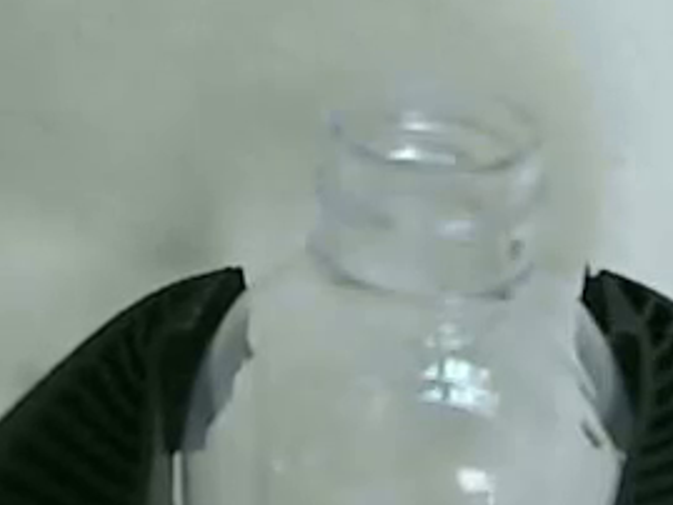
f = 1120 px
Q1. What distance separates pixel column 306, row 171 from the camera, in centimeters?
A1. Approximately 12.1 centimetres.

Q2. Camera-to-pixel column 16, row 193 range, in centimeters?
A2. Approximately 12.4 centimetres.

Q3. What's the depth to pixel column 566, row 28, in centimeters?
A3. Approximately 11.2 centimetres.

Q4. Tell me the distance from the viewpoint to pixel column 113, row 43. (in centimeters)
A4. Approximately 11.5 centimetres.

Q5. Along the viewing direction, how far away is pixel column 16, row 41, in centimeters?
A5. Approximately 11.6 centimetres.

